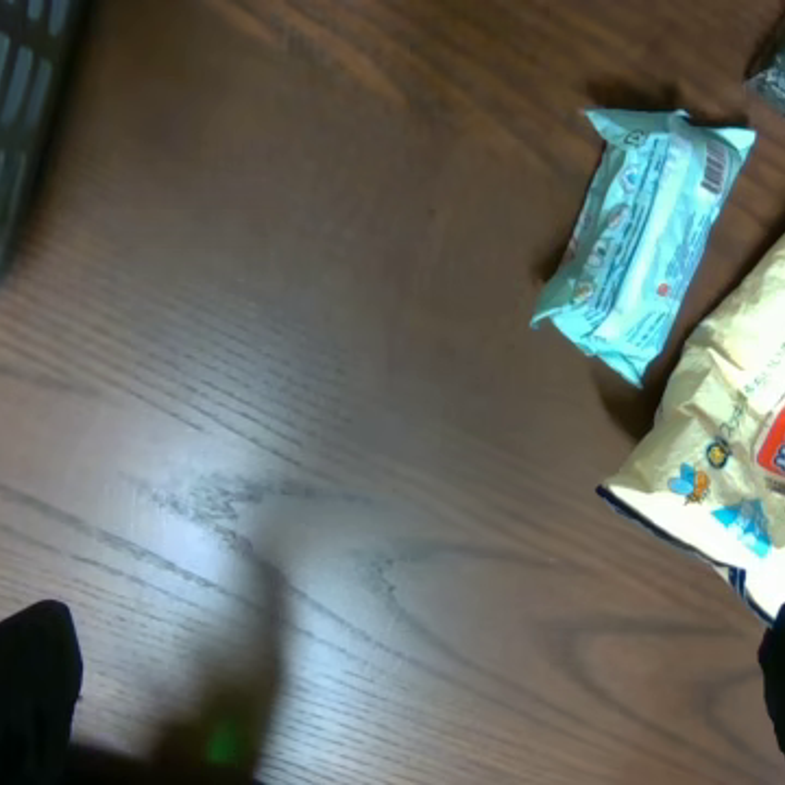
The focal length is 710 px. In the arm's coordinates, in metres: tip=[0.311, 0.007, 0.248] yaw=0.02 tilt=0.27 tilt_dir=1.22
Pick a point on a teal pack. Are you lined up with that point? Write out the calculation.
Teal pack: pixel (668, 171)
Going straight down, the gripper lands at: (361, 357)
Offset right in the picture ≈ 0.130 m
Offset up in the picture ≈ 0.086 m
Picture right, in the arm's axes = (cos(yaw), sin(yaw)) = (cos(0.02), sin(0.02)) = (1.000, 0.020)
Picture up, in the arm's axes = (-sin(yaw), cos(yaw)) = (-0.020, 1.000)
Move = offset right × picture right + offset up × picture up = 0.130 × (1.000, 0.020) + 0.086 × (-0.020, 1.000) = (0.128, 0.089) m
Goal = tip + move = (0.311, 0.007) + (0.128, 0.089) = (0.439, 0.096) m
Distance to move = √(0.128² + 0.089²) = 0.156 m
Lined up (within 0.02 m)? 0.156 ≥ 0.02, so no
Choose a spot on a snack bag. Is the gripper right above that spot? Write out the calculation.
Snack bag: pixel (766, 472)
Going straight down, the gripper lands at: (361, 357)
Offset right in the picture ≈ 0.182 m
Offset up in the picture ≈ -0.046 m
Picture right, in the arm's axes = (cos(yaw), sin(yaw)) = (cos(0.02), sin(0.02)) = (1.000, 0.020)
Picture up, in the arm's axes = (-sin(yaw), cos(yaw)) = (-0.020, 1.000)
Move = offset right × picture right + offset up × picture up = 0.182 × (1.000, 0.020) + (-0.046) × (-0.020, 1.000) = (0.183, -0.042) m
Goal = tip + move = (0.311, 0.007) + (0.183, -0.042) = (0.494, -0.035) m
Distance to move = √(0.183² + (-0.042)²) = 0.188 m
Lined up (within 0.02 m)? 0.188 ≥ 0.02, so no
